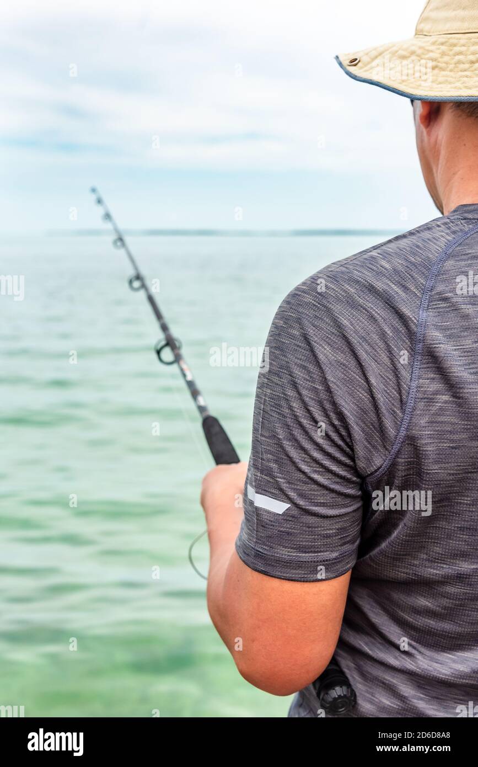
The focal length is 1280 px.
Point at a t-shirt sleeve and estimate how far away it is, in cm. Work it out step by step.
Pixel: (302, 449)
Endpoints: (298, 578), (310, 283)
Size in pixels = √((310 − 298)² + (578 − 283)²) = 295 px
Real size ≈ 25.9 cm
Distance = focal length × real size ÷ size in pixels = 1280 × 25.9 ÷ 295 = 112.4 cm
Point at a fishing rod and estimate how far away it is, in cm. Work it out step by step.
Pixel: (220, 451)
Endpoints: (94, 186), (343, 712)
Size in pixels = √((343 − 94)² + (712 − 186)²) = 582 px
Real size ≈ 85.4 cm
Distance = focal length × real size ÷ size in pixels = 1280 × 85.4 ÷ 582 = 187.8 cm
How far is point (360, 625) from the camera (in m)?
1.233
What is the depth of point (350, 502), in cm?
114.1
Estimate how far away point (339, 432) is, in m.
1.106
